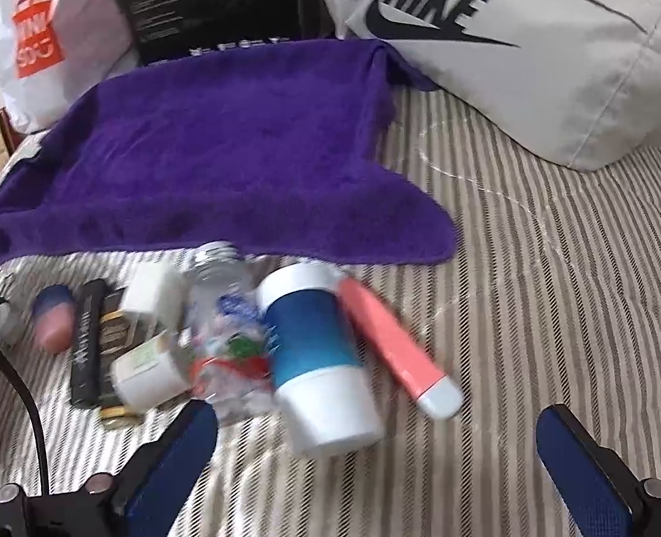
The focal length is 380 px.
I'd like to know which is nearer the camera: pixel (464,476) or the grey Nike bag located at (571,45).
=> Pixel (464,476).
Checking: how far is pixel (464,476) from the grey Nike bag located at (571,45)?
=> Around 0.232 metres.
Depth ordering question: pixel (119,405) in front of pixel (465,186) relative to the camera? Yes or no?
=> Yes.
